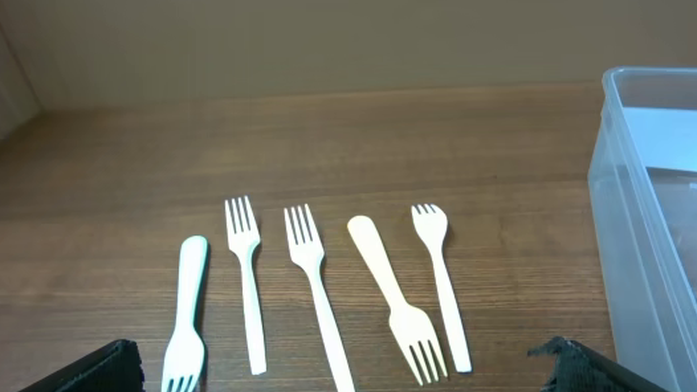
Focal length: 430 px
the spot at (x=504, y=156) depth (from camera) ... 17.6 inches
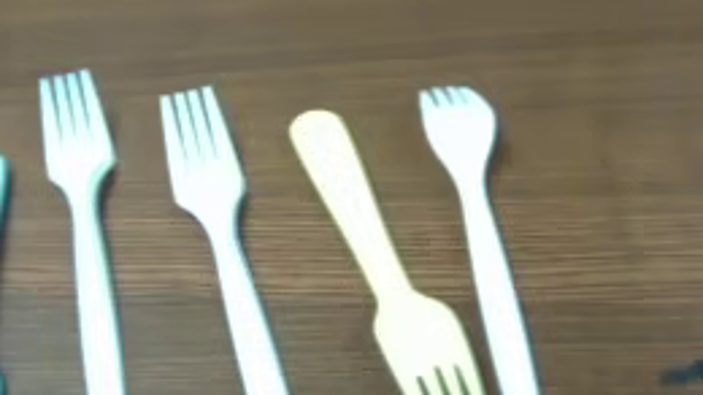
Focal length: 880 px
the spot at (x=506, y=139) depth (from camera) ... 14.5 inches
